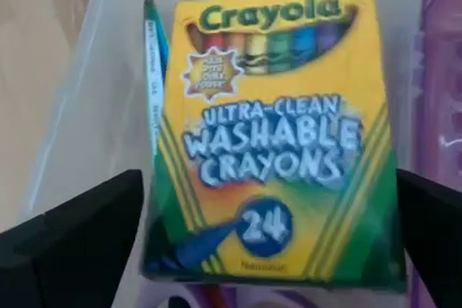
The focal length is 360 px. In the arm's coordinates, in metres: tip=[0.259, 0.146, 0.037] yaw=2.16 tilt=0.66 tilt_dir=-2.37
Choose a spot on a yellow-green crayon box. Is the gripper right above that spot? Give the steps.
Yellow-green crayon box: pixel (274, 213)
Where the gripper would land: (264, 182)
Offset right in the picture ≈ 0.002 m
Offset up in the picture ≈ -0.009 m
Picture right, in the arm's axes = (cos(yaw), sin(yaw)) = (cos(2.16), sin(2.16)) = (-0.556, 0.831)
Picture up, in the arm's axes = (-sin(yaw), cos(yaw)) = (-0.831, -0.556)
Move = offset right * picture right + offset up * picture up = 0.002 * (-0.556, 0.831) + (-0.009) * (-0.831, -0.556) = (0.006, 0.007) m
Goal = tip + move = (0.259, 0.146) + (0.006, 0.007) = (0.265, 0.153) m
Length of the move = sqrt(0.006^2 + 0.007^2) = 0.009 m
Lined up (within 0.02 m)? 0.009 < 0.02, so yes
